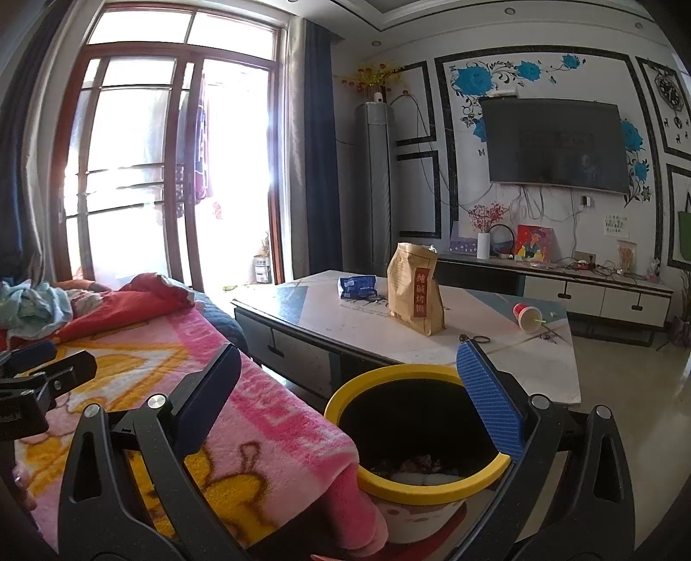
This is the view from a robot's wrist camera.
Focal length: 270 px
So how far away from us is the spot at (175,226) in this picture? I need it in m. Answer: 1.45 m
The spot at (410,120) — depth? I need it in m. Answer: 2.18 m
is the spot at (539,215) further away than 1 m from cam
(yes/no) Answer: Yes
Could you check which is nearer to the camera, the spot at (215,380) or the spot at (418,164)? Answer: The spot at (215,380)
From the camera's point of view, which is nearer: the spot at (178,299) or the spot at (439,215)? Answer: The spot at (178,299)
